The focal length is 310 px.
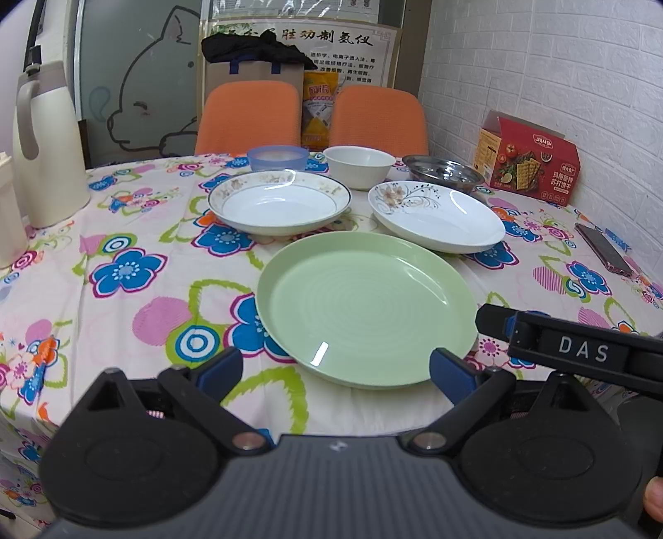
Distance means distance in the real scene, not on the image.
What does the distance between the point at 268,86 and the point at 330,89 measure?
1.550 ft

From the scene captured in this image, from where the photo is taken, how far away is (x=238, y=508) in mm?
39

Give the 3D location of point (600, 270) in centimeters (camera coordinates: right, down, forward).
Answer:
(40.7, -0.8, 36.1)

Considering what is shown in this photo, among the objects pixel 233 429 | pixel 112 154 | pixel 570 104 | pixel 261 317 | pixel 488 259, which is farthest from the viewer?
pixel 112 154

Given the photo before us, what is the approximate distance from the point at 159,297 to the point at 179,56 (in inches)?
59.48

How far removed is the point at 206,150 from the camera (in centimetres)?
91.1

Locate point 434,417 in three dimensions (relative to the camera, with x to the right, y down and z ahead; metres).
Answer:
(0.059, 0.091, 0.178)

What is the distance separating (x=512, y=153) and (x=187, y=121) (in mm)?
1473

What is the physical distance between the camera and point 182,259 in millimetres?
282

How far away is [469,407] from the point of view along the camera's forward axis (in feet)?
0.235

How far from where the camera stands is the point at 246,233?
0.330m

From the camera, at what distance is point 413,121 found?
1.018m

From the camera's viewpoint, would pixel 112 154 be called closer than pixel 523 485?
No

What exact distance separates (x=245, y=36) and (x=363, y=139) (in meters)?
0.759

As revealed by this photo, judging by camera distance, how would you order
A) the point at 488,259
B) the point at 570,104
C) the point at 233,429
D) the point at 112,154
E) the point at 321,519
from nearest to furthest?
the point at 321,519
the point at 233,429
the point at 488,259
the point at 570,104
the point at 112,154

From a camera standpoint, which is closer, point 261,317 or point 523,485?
point 523,485

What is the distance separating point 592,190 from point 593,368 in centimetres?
69.0

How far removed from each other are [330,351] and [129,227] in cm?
31.0

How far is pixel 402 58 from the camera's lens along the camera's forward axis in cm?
123.0

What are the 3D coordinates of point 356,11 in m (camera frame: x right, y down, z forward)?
(0.068, -1.233, 1.049)

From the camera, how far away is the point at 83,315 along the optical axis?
7.93 inches

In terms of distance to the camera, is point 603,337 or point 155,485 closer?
point 155,485

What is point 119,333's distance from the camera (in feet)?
0.647
